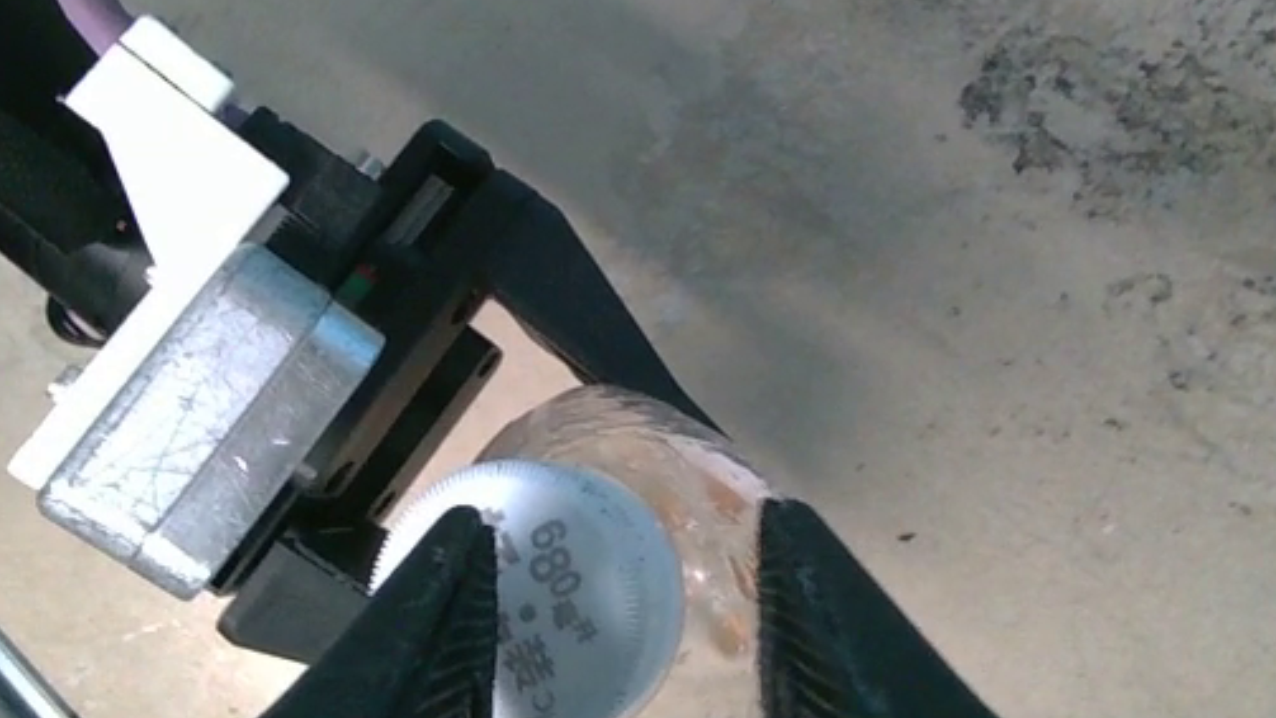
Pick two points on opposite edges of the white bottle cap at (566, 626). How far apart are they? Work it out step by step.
Physical size ≈ 2.9 cm
Edges: (458, 472), (625, 711)
Apparent size = √((625 − 458)² + (711 − 472)²) = 292 px
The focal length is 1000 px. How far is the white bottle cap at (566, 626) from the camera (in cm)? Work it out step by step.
Distance from the camera = focal length × physical size / apparent size = 1000 × 2.9 / 292 = 9.9 cm
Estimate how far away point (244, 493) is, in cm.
12.4
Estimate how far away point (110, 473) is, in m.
0.121
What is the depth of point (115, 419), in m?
0.122
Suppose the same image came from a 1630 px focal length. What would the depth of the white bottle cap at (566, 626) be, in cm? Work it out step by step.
Distance from the camera = focal length × physical size / apparent size = 1630 × 2.9 / 292 = 16.2 cm
